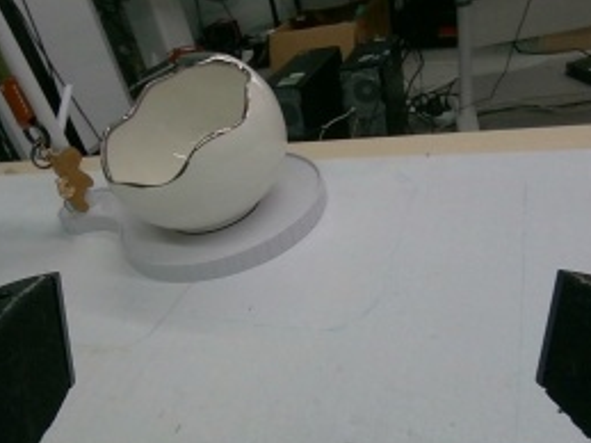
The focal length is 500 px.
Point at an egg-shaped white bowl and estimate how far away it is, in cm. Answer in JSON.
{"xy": [172, 151], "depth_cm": 40.2}
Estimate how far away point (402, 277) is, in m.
0.290
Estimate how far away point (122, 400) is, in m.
0.271
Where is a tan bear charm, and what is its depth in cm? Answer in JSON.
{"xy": [74, 181], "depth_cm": 43.0}
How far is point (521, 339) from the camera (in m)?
0.233
